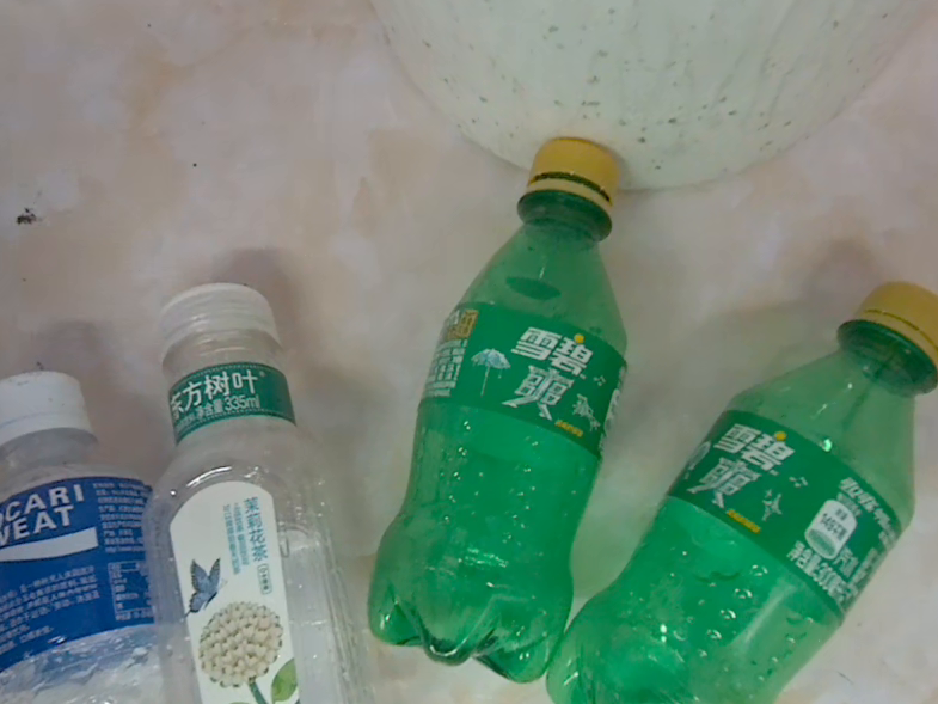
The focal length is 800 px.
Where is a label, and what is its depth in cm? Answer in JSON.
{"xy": [50, 561], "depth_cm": 24.0}
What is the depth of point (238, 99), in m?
0.326
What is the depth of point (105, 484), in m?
0.256
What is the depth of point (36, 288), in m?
0.322
